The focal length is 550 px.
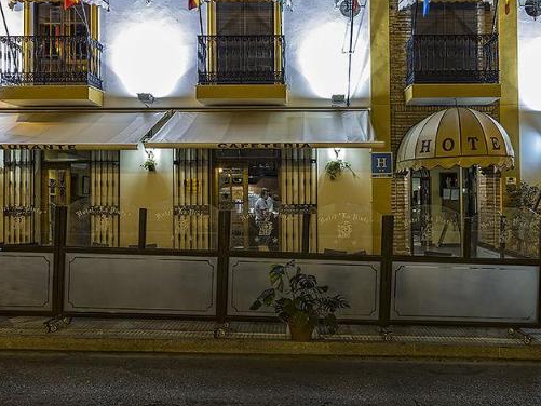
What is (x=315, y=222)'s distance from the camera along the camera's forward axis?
8.86 m

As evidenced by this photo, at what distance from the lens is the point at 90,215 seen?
9339mm

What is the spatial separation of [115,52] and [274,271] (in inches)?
336

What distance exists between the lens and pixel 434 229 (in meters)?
9.67

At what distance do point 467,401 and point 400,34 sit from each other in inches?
381

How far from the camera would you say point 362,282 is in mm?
8068

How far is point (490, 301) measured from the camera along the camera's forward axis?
7917 millimetres

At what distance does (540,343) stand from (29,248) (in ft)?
25.2

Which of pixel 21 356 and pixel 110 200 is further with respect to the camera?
pixel 110 200

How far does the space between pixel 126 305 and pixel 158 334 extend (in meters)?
0.74

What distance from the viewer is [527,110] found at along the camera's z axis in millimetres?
12623

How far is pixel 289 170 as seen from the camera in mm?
13125

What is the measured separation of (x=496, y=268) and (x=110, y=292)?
19.1 feet

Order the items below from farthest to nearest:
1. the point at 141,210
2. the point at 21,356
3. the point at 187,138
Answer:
the point at 187,138 > the point at 141,210 > the point at 21,356

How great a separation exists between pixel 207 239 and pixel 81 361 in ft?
7.78

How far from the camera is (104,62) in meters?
13.7

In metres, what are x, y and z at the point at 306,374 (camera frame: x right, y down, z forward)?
(0.45, 2.12, 6.81)

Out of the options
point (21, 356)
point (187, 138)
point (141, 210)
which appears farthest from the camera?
point (187, 138)

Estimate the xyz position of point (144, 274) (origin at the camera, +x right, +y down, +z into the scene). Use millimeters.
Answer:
(-1895, 1083, 8492)

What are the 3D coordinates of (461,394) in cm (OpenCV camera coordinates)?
(213, 214, 598)

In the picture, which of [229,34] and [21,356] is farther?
[229,34]

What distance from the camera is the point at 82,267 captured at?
8594 mm

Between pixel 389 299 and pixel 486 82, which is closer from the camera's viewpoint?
pixel 389 299
